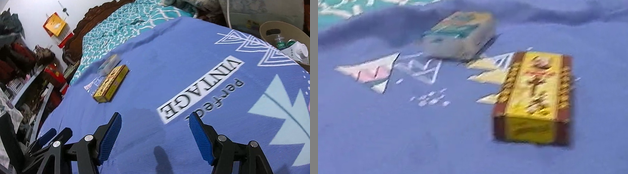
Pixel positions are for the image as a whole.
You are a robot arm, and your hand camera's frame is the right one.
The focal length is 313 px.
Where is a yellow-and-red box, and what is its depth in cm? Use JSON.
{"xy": [536, 97], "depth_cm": 25.2}
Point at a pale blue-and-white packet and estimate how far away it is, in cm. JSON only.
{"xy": [459, 33], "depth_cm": 35.7}
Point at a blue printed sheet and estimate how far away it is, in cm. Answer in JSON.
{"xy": [411, 173], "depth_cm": 22.0}
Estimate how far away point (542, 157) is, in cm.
23.3
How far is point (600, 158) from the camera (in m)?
0.232
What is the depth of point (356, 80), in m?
0.335
